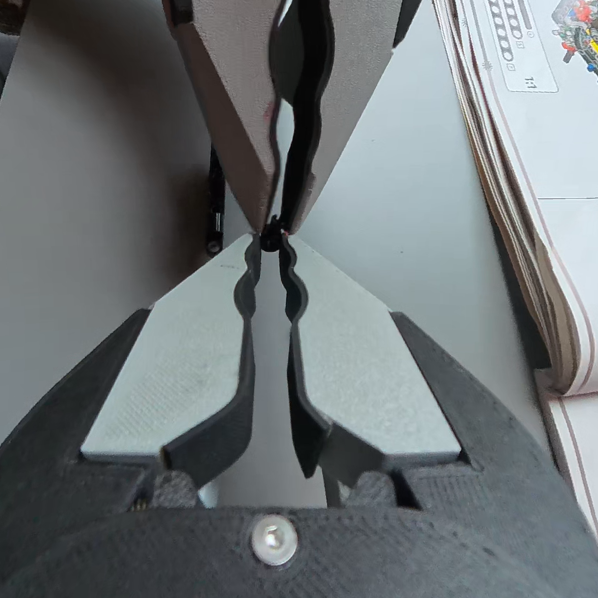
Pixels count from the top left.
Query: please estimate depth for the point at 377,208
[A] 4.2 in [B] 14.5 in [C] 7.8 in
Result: C
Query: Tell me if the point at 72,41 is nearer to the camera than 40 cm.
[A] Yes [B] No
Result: A
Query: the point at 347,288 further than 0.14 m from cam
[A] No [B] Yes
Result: A
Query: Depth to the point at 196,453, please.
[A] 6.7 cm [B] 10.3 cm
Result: A
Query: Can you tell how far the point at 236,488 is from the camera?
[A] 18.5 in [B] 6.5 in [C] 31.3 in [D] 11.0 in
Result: B
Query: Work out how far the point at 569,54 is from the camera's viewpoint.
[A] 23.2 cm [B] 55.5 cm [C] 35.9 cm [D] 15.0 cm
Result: A
